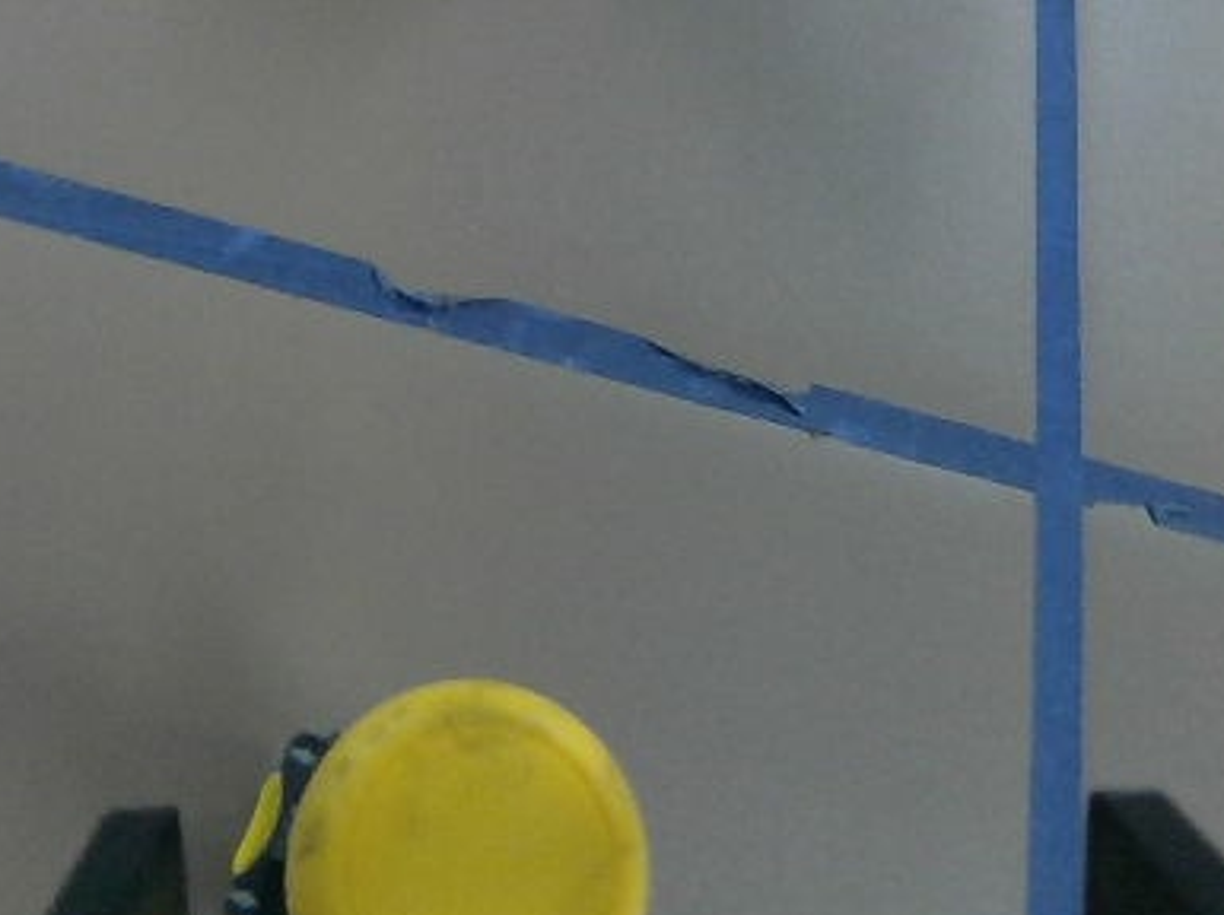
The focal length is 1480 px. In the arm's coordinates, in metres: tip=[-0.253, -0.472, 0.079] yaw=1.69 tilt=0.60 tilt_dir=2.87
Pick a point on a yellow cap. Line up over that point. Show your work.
Yellow cap: pixel (468, 849)
Where the gripper would land: (624, 833)
Offset right in the image ≈ -0.019 m
Offset up in the image ≈ -0.002 m
Image right, in the arm's axes = (cos(yaw), sin(yaw)) = (cos(1.69), sin(1.69)) = (-0.119, 0.993)
Image up, in the arm's axes = (-sin(yaw), cos(yaw)) = (-0.993, -0.119)
Move = offset right * image right + offset up * image up = -0.019 * (-0.119, 0.993) + (-0.002) * (-0.993, -0.119) = (0.004, -0.019) m
Target = tip + move = (-0.253, -0.472) + (0.004, -0.019) = (-0.249, -0.491) m
Length of the move = sqrt(0.004^2 + (-0.019)^2) = 0.019 m
Lined up already (within 0.02 m)? 0.019 < 0.02, so yes
